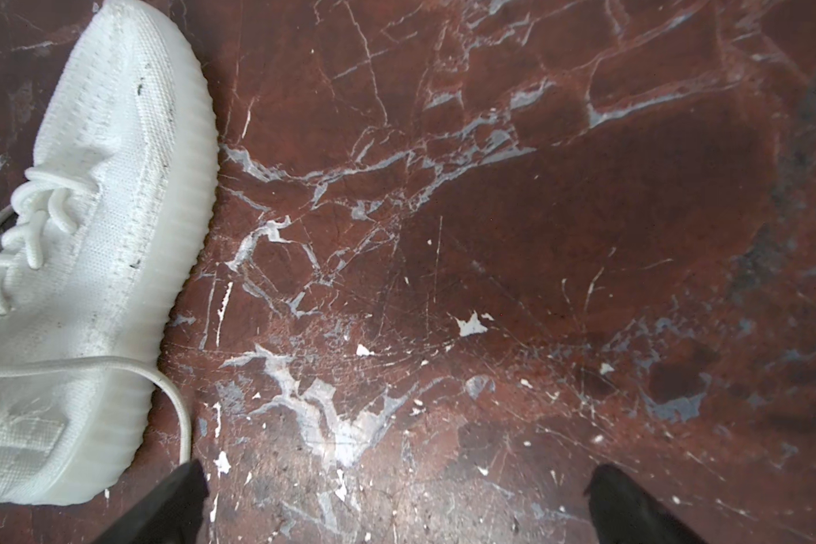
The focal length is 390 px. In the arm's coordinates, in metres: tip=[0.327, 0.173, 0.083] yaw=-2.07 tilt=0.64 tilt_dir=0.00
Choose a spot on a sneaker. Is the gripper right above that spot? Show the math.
Sneaker: at (8, 411)
Going straight down, the gripper lands at: (446, 401)
Gap right in the picture ~ -0.166 m
Gap up in the picture ~ -0.001 m
Picture right, in the arm's axes = (cos(yaw), sin(yaw)) = (cos(-2.07), sin(-2.07)) = (-0.479, -0.878)
Picture up, in the arm's axes = (-sin(yaw), cos(yaw)) = (0.878, -0.479)
Move = gap right * picture right + gap up * picture up = -0.166 * (-0.479, -0.878) + (-0.001) * (0.878, -0.479) = (0.079, 0.146) m
New position = tip + move = (0.327, 0.173) + (0.079, 0.146) = (0.406, 0.319) m
Distance to move = sqrt(0.079**2 + 0.146**2) = 0.166 m
Lined up (within 0.02 m)? 0.166 >= 0.02, so no
